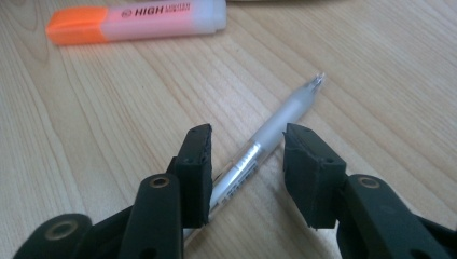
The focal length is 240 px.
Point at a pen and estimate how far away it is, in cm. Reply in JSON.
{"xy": [264, 141], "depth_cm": 10.9}
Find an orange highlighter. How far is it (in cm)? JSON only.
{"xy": [84, 24], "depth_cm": 15.2}
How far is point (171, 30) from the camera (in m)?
0.148
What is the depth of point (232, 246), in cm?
9.9
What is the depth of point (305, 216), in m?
0.077
